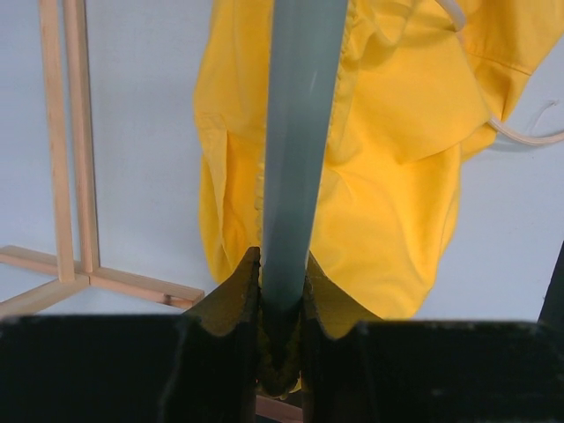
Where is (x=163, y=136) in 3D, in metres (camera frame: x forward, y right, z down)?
(0.324, -0.115, -0.074)

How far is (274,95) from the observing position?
0.067 metres

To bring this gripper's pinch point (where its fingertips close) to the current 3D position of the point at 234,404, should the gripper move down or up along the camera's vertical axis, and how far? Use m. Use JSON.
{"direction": "down", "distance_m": 0.019}

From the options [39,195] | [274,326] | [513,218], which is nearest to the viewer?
[274,326]

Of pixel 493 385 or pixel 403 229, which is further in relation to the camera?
pixel 403 229

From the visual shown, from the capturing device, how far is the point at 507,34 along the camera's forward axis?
7.86 inches

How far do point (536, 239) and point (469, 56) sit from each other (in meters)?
0.143

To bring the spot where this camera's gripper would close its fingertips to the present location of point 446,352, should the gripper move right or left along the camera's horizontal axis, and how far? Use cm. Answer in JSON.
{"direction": "right", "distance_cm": 1.7}

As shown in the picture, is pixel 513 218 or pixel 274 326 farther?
pixel 513 218

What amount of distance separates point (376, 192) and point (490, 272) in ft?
0.419

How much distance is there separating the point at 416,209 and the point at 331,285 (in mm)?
149

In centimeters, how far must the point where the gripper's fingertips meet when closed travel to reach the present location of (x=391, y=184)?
11.1

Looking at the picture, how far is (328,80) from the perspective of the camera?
6.5cm

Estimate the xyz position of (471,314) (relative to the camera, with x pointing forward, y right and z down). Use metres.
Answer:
(0.280, 0.154, 0.082)

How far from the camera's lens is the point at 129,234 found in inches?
14.25

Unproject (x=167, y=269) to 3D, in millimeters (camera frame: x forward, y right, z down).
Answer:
(358, -122, 57)

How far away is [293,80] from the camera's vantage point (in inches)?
2.51

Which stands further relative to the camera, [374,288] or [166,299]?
[166,299]

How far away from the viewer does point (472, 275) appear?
273 mm

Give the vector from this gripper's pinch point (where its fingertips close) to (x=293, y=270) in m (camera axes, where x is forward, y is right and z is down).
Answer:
(-0.059, 0.004, -0.003)

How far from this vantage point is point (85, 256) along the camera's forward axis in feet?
1.202

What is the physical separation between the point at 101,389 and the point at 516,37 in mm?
253

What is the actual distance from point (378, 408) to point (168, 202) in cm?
33.2

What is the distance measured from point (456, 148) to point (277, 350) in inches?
6.86

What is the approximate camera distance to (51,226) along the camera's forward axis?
1.292 ft

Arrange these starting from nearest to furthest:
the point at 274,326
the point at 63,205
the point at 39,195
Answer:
the point at 274,326 → the point at 63,205 → the point at 39,195

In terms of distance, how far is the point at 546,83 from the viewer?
231mm
